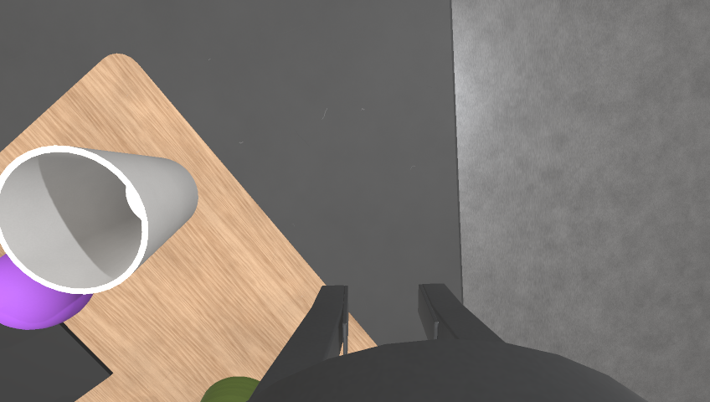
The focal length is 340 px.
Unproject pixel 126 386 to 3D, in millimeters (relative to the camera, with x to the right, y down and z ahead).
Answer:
(-185, 150, 276)

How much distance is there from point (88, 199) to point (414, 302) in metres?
0.23

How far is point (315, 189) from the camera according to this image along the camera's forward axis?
0.25m

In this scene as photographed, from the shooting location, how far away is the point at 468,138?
89.4 centimetres

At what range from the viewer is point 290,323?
0.876ft

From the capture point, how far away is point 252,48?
8.98 inches

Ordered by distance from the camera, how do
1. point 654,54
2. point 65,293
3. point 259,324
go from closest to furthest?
1. point 65,293
2. point 259,324
3. point 654,54

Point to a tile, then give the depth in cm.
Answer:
(47, 365), 26.8 cm

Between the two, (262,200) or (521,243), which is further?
(521,243)

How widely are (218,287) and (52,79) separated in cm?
18.1

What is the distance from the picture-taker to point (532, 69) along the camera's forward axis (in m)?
0.86

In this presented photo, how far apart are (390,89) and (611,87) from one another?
923 mm

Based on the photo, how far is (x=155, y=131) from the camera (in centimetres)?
23.7

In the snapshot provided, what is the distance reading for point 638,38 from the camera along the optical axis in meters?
0.85

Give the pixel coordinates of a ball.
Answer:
(33, 301)

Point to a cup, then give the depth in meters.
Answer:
[90, 213], 0.213 meters

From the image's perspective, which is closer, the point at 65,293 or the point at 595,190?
the point at 65,293

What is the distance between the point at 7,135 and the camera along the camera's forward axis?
0.24 meters

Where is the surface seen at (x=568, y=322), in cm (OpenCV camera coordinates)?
(62.3, 35.6, 100.1)

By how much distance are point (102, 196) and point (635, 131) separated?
3.733ft
